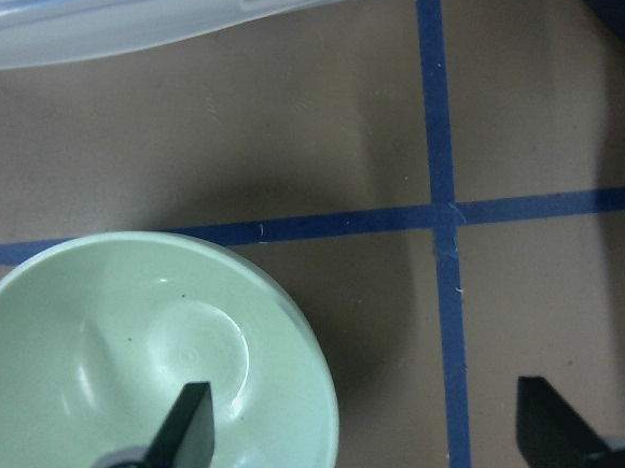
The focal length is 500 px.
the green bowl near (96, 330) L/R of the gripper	Left.
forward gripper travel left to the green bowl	5.9 centimeters.
